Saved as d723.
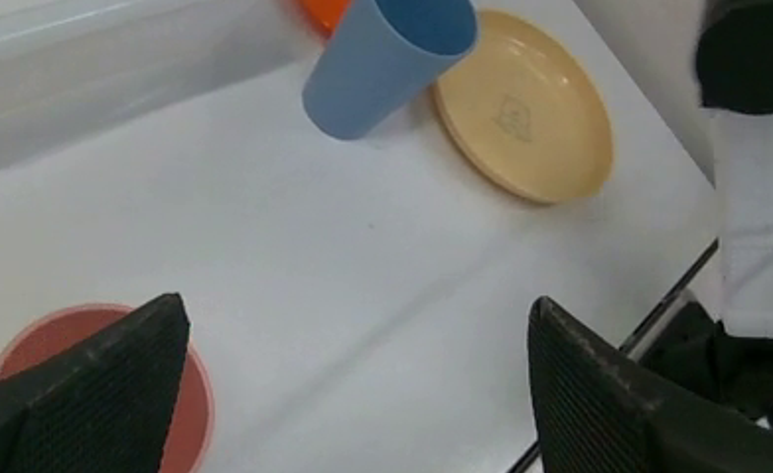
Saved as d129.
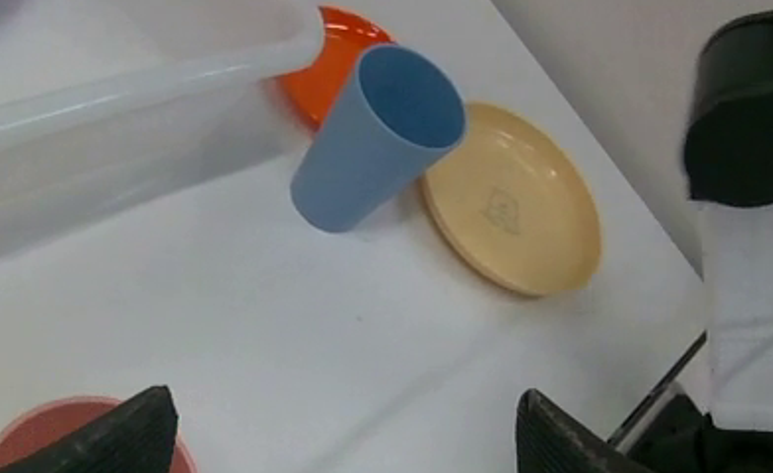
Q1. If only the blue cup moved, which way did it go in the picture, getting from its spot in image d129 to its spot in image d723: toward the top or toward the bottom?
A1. toward the top

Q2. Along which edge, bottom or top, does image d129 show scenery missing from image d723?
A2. top

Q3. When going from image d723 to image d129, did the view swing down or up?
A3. up

